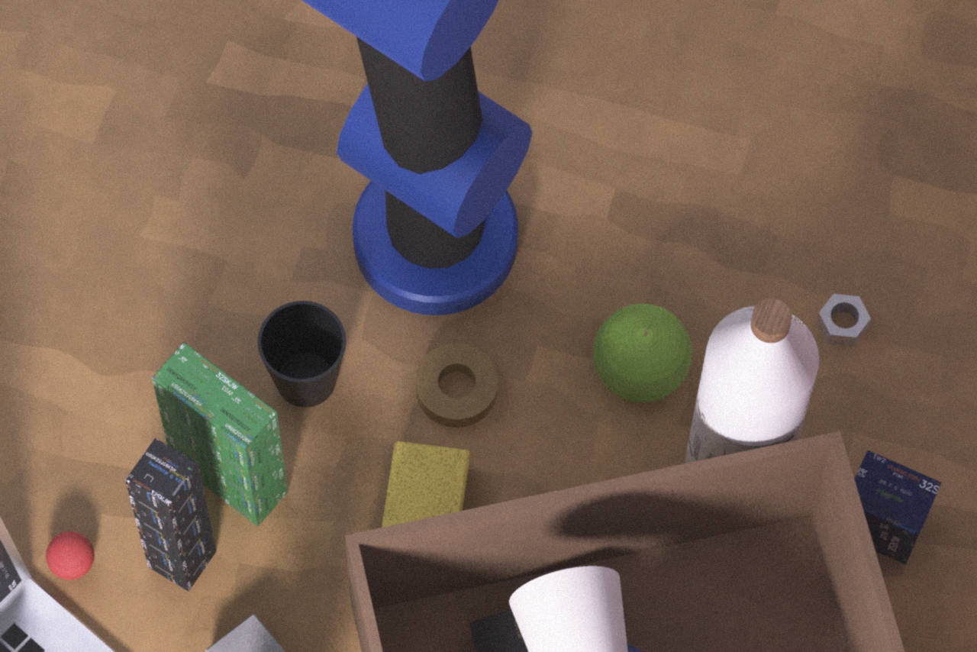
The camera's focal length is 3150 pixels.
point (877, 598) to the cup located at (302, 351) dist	0.6 metres
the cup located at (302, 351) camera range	2.7 metres
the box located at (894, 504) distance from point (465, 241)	0.4 metres
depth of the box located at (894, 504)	2.6 metres
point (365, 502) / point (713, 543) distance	0.3 metres
